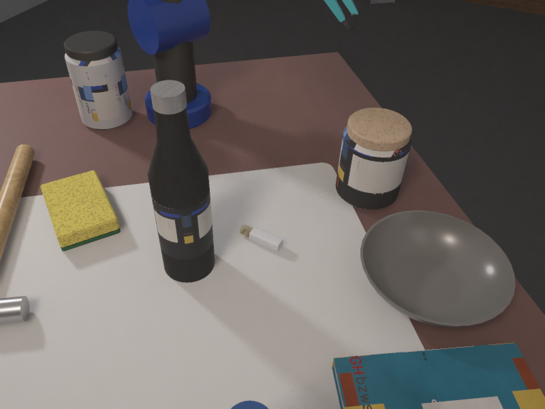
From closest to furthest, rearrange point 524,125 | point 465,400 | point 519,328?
point 465,400 → point 519,328 → point 524,125

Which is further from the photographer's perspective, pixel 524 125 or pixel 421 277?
pixel 524 125

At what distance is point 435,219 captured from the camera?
24.02 inches

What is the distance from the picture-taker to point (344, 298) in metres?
0.560

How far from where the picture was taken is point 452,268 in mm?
592

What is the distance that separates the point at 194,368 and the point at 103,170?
13.75 inches

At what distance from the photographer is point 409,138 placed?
614 mm

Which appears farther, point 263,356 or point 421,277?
point 421,277

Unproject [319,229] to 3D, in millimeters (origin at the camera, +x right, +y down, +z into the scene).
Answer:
(61, 32, 639)

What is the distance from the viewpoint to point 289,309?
21.53 inches

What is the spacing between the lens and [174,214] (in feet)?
1.631

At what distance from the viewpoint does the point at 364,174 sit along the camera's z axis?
2.056 feet

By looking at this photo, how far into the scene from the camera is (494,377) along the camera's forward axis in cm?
47.6

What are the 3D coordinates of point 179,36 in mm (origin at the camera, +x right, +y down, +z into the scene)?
(-132, -238, 707)

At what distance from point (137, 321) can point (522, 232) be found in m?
1.647

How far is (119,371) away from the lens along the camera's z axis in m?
0.486

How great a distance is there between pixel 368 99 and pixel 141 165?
415 mm

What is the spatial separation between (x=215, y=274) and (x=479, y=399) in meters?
0.301

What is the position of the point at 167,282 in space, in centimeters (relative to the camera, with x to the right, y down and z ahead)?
(-12.0, 8.9, 56.9)

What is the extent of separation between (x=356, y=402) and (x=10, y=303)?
358 mm

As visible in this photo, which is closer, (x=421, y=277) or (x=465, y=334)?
(x=465, y=334)

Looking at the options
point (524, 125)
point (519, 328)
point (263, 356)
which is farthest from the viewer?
point (524, 125)

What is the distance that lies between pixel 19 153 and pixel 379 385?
1.847 feet
